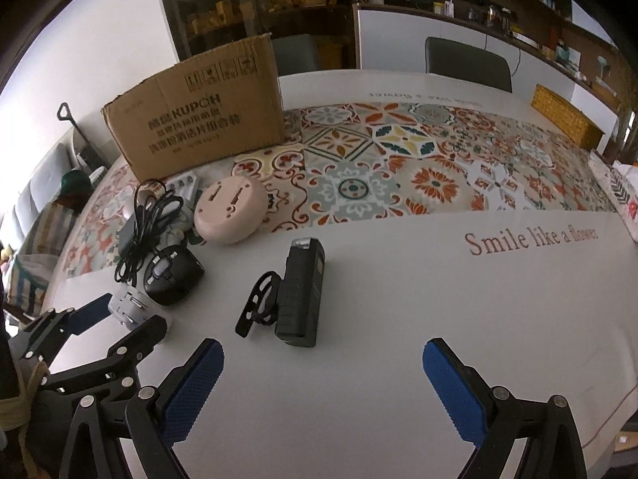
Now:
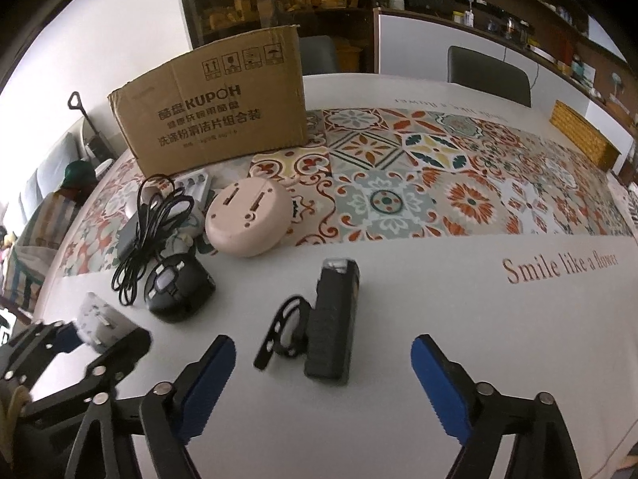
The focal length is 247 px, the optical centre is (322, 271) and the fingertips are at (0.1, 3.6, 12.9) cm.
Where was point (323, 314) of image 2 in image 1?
[290, 283]
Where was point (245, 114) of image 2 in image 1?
[226, 119]
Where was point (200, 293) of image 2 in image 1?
[192, 276]
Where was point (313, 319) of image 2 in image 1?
[282, 288]
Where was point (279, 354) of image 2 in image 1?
[257, 322]
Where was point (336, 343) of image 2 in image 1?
[301, 307]
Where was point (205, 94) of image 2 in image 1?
[189, 104]
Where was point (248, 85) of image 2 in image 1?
[227, 94]
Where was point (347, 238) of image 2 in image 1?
[316, 223]
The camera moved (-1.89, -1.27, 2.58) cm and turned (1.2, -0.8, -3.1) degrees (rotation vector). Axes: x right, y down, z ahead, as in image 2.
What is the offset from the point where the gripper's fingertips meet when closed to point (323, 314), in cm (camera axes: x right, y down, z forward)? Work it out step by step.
Match in image 1: (290, 283)
Lens distortion: small
Without the rotation = (290, 283) rotated by (-1.2, 0.8, 3.1) degrees = (293, 287)
Parallax in x = 293 - 323 = -30 px
Pixels from centre = 293 - 322 = -29 px
Depth = (focal length · move right - pixels from centre · move ahead) / parallax = (247 · (-1.89) - (-29) · 2.58) / (-30) = (-466.83 - (-74.82)) / (-30) = -392.01 / (-30) = 13.1 cm
Right of the camera = (x - centre x) · depth / focal length = (323 - 322) · 13.1 / 247 = 0.1 cm
Down from the camera = (y - centre y) · depth / focal length = (314 - 271) · 13.1 / 247 = 2.3 cm
From the fingertips = (right, down, depth) - fingertips = (0.1, 2.3, 13.1) - (0.1, 3.6, 12.9) = (0.0, -1.3, 0.2) cm
Between the fingers? maybe
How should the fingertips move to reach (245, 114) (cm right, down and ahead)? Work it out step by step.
Match in image 1: (226, 119)
Lens distortion: too large to triangulate
Depth ≈ 21.6 cm
Right of the camera ≈ -8.2 cm
Down from the camera ≈ -16.7 cm
From the fingertips = (right, down, depth) - fingertips = (-8.2, -16.7, 21.6) - (0.1, 3.6, 12.9) = (-8.3, -20.3, 8.7) cm
Between the fingers? no
